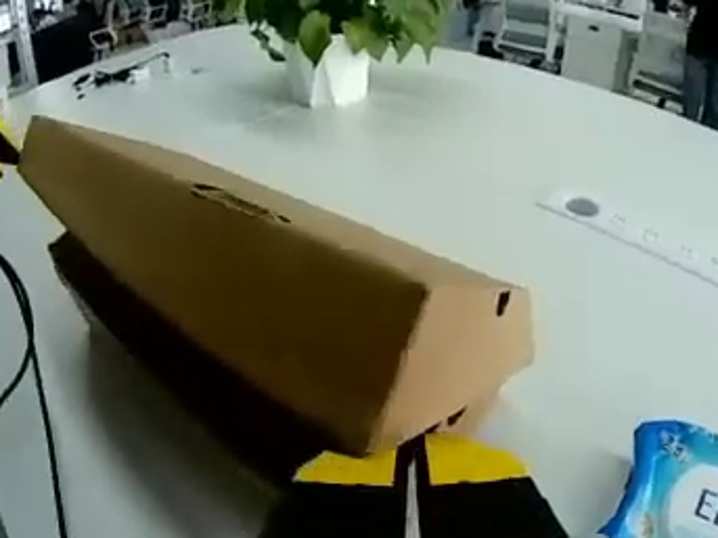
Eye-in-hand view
What's the z-distance of the surface at <509, 38> from the camera? Answer in a sentence. Answer: The camera's distance to the surface at <509, 38> comes out to 2.82 meters.
Can you measure the surface at <132, 55> to the surface at <57, 34>? Answer in a sentence. Answer: Measured in 3D, the distance from the surface at <132, 55> to the surface at <57, 34> is 1.44 meters.
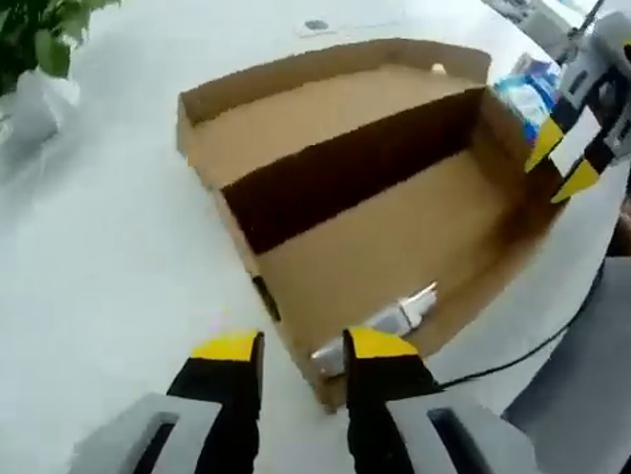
What's the z-distance of the surface at <292, 211> from the camera? Answer in a sentence. Answer: The camera's distance to the surface at <292, 211> comes out to 0.24 meters.
Can you measure the surface at <156, 345> to the surface at <228, 104>? Answer in a sentence. Answer: Measured in 3D, the distance from the surface at <156, 345> to the surface at <228, 104> is 0.26 meters.
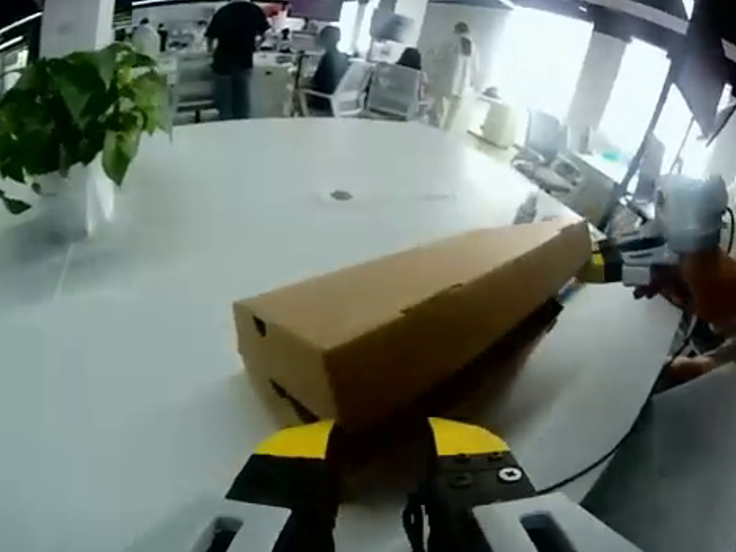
What's the z-distance of the surface at <253, 11> from the camera? Answer in a sentence. Answer: The camera's distance to the surface at <253, 11> comes out to 1.93 meters.
Can you measure the surface at <253, 11> to the surface at <168, 512>? Answer in a sentence. Answer: Measured in 3D, the distance from the surface at <253, 11> to the surface at <168, 512> is 3.02 meters.
